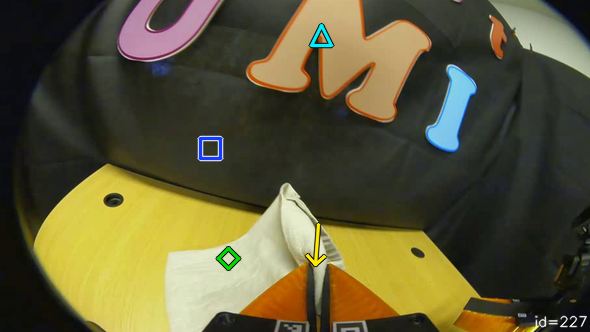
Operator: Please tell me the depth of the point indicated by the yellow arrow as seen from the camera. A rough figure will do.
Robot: about 13 centimeters
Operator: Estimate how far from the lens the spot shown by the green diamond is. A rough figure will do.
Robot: about 31 centimeters
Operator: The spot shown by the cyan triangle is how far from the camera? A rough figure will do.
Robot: about 33 centimeters
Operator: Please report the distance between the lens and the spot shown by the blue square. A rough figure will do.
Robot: about 41 centimeters
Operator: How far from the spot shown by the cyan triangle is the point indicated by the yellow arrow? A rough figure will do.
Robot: about 41 centimeters
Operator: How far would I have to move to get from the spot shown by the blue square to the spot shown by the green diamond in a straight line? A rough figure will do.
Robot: about 25 centimeters
